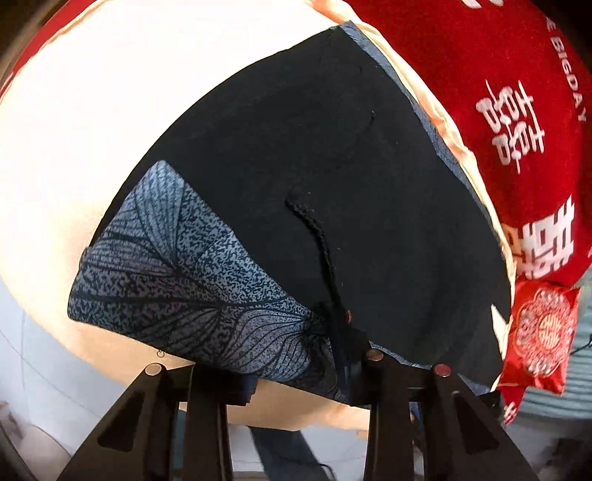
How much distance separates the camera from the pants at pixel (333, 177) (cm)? 14.3 centimeters
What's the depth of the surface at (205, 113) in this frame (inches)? 4.1 inches
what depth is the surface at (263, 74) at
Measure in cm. 12.2 centimeters
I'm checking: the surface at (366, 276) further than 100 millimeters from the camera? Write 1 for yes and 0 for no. 1
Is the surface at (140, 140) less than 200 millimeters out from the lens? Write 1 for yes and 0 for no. 1
